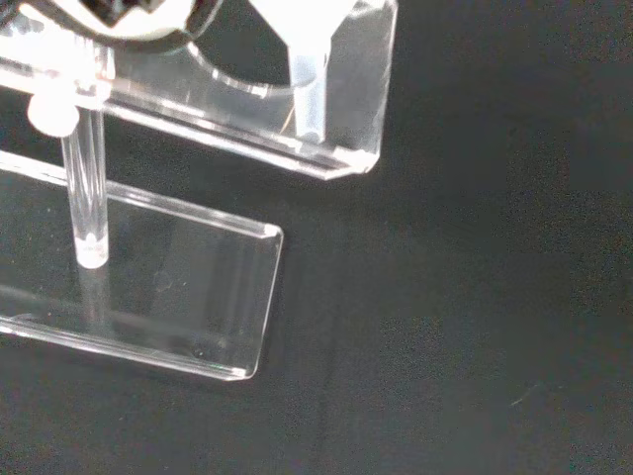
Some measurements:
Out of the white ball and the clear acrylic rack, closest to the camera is the white ball.
